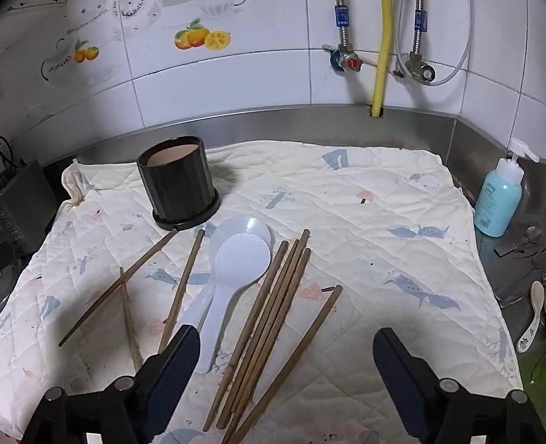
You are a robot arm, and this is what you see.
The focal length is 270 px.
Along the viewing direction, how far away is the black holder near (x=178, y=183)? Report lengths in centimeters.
Depth: 34.9 centimeters.
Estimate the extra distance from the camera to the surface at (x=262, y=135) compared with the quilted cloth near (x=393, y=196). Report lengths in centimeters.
8.5 centimeters farther.
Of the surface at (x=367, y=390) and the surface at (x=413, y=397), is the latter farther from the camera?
no
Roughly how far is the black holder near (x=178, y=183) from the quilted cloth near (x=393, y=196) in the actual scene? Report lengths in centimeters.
It's about 32.2 centimeters.
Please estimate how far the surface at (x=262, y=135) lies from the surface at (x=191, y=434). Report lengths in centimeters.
Straight line: 46.3 centimeters.
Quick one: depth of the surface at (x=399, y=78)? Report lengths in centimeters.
42.0 centimeters.
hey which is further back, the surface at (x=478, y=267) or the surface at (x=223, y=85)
The surface at (x=223, y=85) is further.
